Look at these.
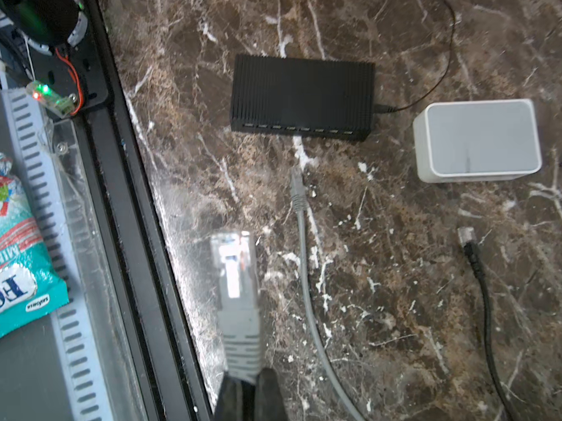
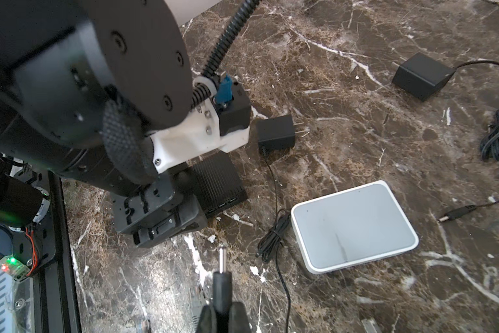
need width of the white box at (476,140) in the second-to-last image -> 7.4 cm
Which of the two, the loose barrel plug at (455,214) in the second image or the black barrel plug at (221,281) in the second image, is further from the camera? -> the loose barrel plug
